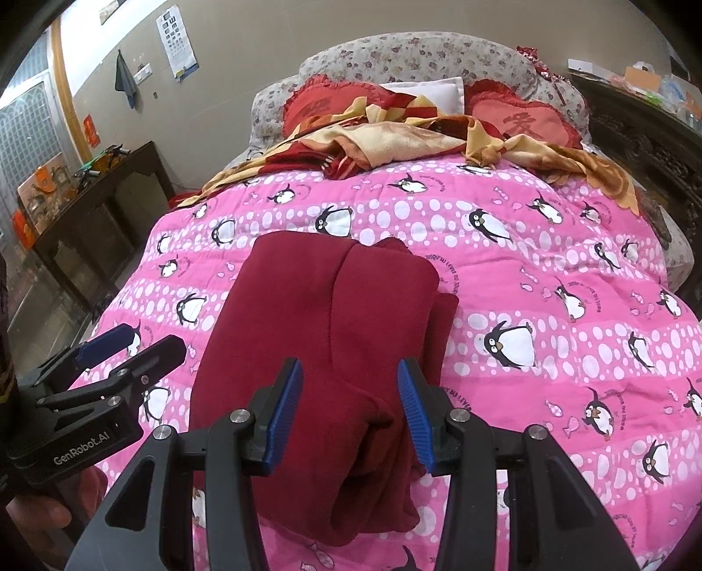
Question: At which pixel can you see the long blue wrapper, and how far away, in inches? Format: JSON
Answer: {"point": null, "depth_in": null}

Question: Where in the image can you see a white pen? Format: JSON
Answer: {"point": null}

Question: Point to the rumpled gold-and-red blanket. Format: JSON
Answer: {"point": [395, 141]}

